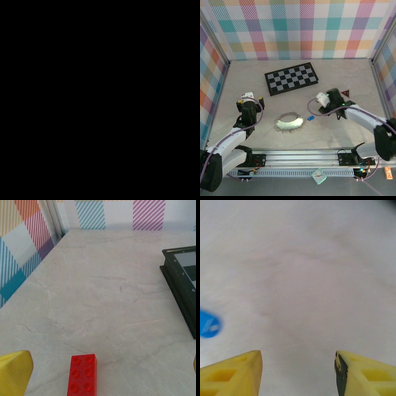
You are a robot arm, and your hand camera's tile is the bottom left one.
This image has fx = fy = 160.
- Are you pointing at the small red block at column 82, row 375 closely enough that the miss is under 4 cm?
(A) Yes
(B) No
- B
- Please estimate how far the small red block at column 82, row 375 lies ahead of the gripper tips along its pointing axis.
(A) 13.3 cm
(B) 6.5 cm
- B
